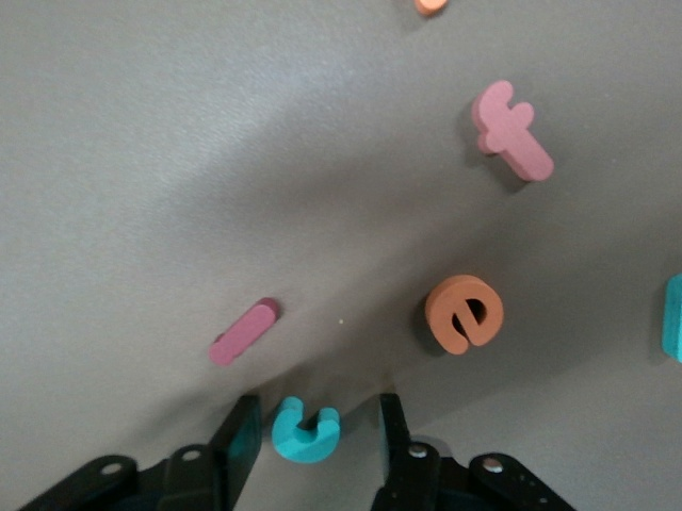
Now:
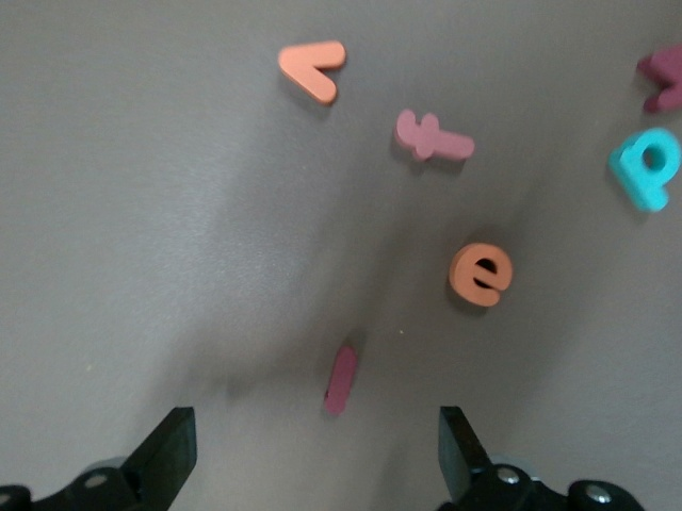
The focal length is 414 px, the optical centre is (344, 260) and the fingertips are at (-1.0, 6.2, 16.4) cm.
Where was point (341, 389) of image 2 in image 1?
[238, 342]
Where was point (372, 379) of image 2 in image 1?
[279, 351]
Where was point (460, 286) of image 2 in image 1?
[434, 314]
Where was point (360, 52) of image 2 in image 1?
out of view
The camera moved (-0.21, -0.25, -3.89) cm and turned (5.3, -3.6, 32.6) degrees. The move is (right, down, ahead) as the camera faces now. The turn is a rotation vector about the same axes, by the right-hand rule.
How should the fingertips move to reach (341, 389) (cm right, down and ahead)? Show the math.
Match in image 1: (238, 342)
Lens distortion: small
Corrected for the turn = (238, 342) rotated by (-5.3, 3.6, -32.6) degrees = (334, 418)
Parallax in y = 418 - 389 = 29 px
Pixels from centre = 418 - 260 = 158 px
Depth = (focal length * move down - pixels from centre * move ahead) / parallax = (414 * (-0.25) - 158 * (-3.89)) / 29 = (-103.5 - (-614.62)) / 29 = 511.12 / 29 = 17.6 cm
Right of the camera = (x - centre x) * depth / focal length = (341 - 344) * 17.6 / 414 = -0.1 cm
Down from the camera = (y - centre y) * depth / focal length = (389 - 260) * 17.6 / 414 = 5.5 cm
Offset = (right, down, depth) - fingertips = (-0.1, 5.5, 17.6) - (-1.0, 6.2, 16.4) = (0.9, -0.7, 1.2) cm
Is that point where the fingertips would close? maybe
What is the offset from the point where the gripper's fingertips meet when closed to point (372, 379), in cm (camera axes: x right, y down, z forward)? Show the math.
Match in image 1: (279, 351)
Lens distortion: small
Corrected for the turn = (279, 351) rotated by (-5.3, 3.6, -32.6) degrees = (374, 404)
Parallax in y = 404 - 379 = 25 px
Pixels from centre = 404 - 260 = 144 px
Depth = (focal length * move down - pixels from centre * move ahead) / parallax = (414 * (-0.25) - 144 * (-3.89)) / 25 = (-103.5 - (-560.16)) / 25 = 456.66 / 25 = 18.3 cm
Right of the camera = (x - centre x) * depth / focal length = (372 - 344) * 18.3 / 414 = 1.2 cm
Down from the camera = (y - centre y) * depth / focal length = (379 - 260) * 18.3 / 414 = 5.3 cm
Offset = (right, down, depth) - fingertips = (1.2, 5.3, 18.3) - (-1.0, 6.2, 16.4) = (2.2, -0.9, 1.9) cm
Is that point where the fingertips would close? no
